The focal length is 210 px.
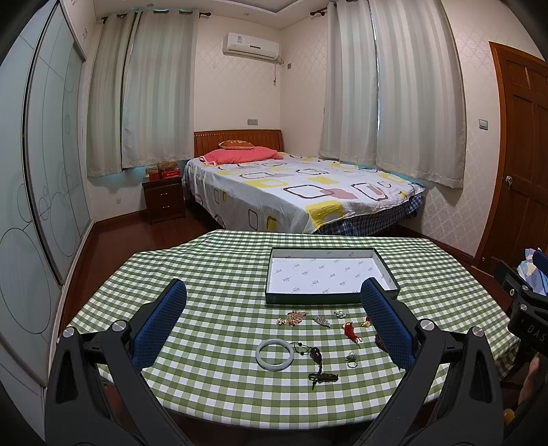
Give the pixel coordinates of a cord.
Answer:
(317,357)

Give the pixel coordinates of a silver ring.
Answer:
(353, 363)

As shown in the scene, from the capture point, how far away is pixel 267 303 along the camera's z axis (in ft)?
1.514

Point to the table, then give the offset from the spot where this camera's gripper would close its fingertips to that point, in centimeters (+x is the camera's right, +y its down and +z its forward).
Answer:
(212, 274), offset (-17.1, 11.4, 42.9)

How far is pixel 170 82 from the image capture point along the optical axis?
1893 millimetres

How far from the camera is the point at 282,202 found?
0.964m

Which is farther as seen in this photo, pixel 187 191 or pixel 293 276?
pixel 187 191

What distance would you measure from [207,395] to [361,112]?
236.1 cm

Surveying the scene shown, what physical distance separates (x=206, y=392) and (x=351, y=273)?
47.5 centimetres

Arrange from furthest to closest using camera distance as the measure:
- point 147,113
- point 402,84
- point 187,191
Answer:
point 187,191 > point 147,113 > point 402,84

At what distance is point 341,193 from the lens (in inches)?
43.89

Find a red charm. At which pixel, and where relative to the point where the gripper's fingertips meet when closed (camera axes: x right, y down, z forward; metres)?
[349,330], offset (0.153, 0.186, 0.238)

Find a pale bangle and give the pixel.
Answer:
[275, 354]

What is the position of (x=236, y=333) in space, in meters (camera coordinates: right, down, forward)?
(-0.077, 0.225, 0.377)

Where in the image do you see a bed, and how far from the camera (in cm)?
(301, 189), 114.5 cm

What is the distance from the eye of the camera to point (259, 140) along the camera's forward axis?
9.601ft

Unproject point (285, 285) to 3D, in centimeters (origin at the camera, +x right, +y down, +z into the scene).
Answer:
(2.8, 16.4, 52.2)

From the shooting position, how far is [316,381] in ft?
0.902

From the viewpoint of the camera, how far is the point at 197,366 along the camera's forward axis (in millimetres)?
295

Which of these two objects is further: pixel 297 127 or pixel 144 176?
pixel 297 127

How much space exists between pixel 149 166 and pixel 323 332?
8.250 ft

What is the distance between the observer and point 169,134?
2.141 meters

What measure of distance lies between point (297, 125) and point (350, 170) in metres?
1.353
